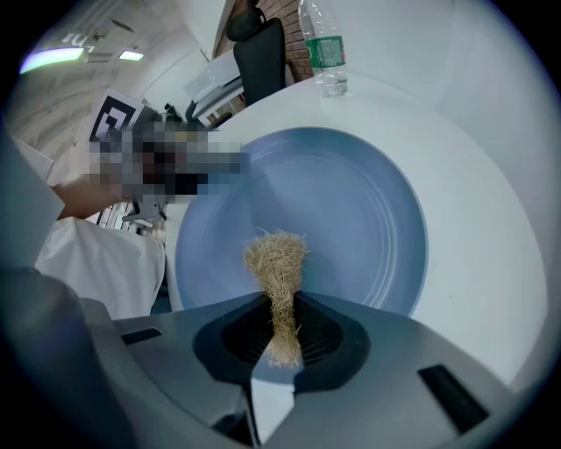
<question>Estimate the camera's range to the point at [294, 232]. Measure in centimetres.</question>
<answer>13.3 centimetres.</answer>
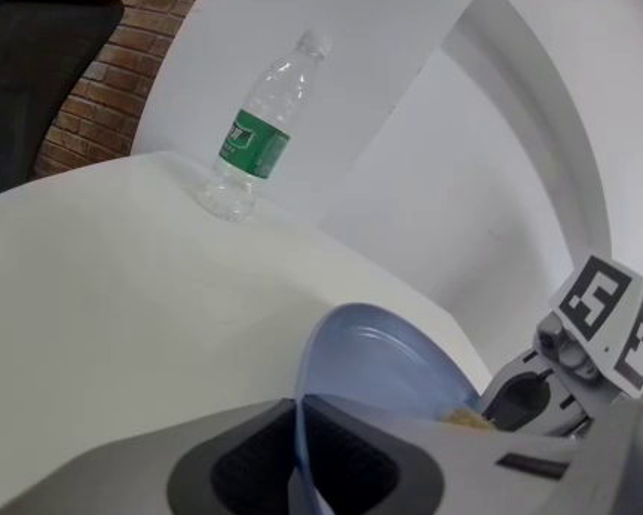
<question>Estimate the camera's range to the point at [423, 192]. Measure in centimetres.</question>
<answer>53.6 centimetres.</answer>
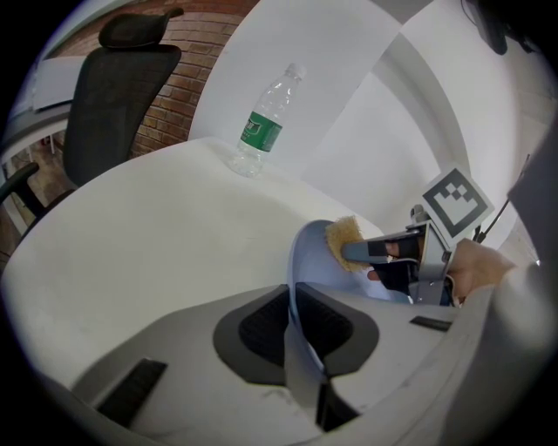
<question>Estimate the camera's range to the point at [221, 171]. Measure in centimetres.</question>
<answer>25.1 centimetres.</answer>
